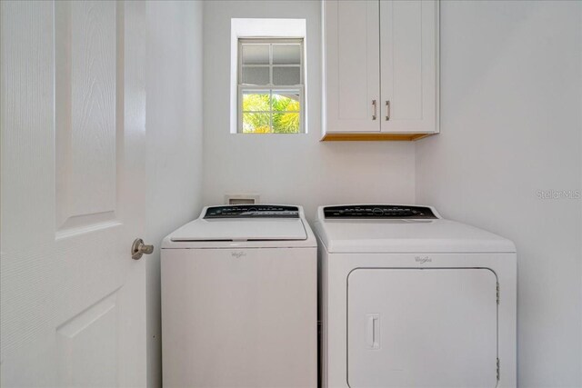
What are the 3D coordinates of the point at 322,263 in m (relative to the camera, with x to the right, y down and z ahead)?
(0.15, 0.33, 1.25)

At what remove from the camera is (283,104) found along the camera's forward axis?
7.35 feet

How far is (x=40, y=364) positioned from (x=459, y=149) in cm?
188

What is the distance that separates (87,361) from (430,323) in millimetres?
1144

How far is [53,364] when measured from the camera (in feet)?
1.74

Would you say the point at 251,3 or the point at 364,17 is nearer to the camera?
the point at 364,17

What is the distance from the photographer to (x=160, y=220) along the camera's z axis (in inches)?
49.7

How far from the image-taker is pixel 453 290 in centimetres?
105

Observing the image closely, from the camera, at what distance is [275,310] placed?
45.5 inches

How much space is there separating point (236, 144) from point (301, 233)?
1.07m

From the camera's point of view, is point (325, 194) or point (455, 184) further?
point (325, 194)

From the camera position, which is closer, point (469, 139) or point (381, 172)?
point (469, 139)

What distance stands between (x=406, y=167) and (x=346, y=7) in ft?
3.93

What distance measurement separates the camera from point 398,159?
2064 mm

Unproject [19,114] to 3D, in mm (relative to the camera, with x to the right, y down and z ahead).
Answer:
(-469, -137, 450)

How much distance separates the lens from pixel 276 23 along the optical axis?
2.06 meters

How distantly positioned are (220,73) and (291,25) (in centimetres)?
69

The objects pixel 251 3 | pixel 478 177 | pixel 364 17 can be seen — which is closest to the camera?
pixel 478 177

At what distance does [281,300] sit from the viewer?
1156mm

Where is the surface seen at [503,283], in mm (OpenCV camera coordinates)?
(849, 360, 1043)

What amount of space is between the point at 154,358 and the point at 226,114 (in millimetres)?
1613

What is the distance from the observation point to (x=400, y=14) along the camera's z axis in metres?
1.65

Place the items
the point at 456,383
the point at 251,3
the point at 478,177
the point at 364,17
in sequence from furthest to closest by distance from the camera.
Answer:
the point at 251,3 > the point at 364,17 > the point at 478,177 > the point at 456,383
